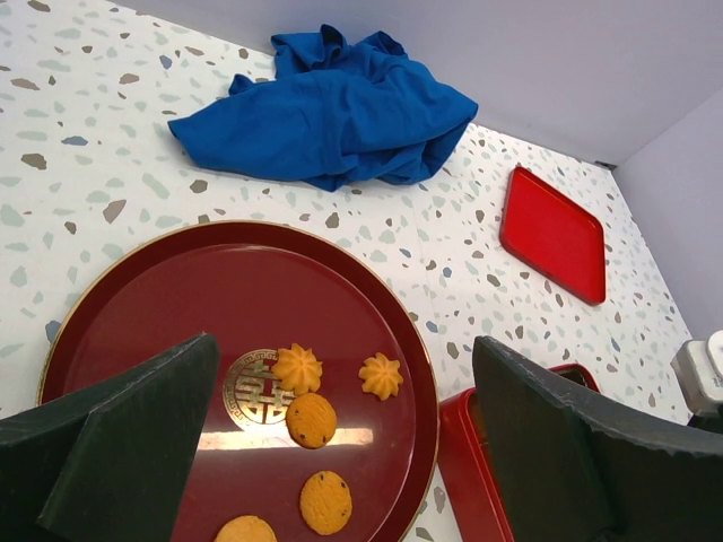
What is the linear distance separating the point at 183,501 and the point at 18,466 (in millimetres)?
277

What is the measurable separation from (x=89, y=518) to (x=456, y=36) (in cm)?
67.8

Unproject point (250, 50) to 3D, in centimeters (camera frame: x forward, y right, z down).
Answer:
(56.0, -15.2, -28.7)

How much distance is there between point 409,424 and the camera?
15.74 inches

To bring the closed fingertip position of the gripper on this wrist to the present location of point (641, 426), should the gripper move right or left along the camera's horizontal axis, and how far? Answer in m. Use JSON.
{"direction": "right", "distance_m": 0.055}

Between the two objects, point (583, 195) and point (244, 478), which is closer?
point (244, 478)

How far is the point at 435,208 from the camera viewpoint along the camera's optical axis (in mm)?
570

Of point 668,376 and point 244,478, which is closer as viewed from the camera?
point 244,478

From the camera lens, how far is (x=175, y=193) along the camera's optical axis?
1.351 feet

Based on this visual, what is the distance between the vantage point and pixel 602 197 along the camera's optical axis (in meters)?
0.80

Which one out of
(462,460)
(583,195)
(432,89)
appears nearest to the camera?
(462,460)

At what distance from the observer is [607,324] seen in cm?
61.7

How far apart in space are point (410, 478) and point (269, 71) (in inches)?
19.50

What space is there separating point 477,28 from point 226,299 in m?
0.51

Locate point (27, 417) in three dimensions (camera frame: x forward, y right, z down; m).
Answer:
(0.080, -0.062, 0.026)

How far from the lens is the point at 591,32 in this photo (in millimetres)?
634

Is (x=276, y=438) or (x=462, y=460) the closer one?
(x=276, y=438)

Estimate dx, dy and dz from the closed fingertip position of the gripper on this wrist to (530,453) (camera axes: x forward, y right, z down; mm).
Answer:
(-49, 45, 16)

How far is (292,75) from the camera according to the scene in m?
0.51

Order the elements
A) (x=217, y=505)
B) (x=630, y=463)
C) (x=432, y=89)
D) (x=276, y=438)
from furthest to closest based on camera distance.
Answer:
(x=432, y=89) > (x=276, y=438) > (x=217, y=505) > (x=630, y=463)

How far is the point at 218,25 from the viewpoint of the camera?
549 millimetres

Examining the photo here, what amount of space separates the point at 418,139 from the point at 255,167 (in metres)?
0.18

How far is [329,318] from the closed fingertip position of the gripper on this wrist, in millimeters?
270

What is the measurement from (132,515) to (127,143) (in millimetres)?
407

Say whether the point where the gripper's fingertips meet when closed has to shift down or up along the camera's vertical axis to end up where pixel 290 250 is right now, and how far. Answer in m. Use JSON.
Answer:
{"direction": "up", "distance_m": 0.048}

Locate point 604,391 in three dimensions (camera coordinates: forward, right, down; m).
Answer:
(0.546, 0.295, 0.146)

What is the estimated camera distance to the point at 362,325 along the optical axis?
0.43 m
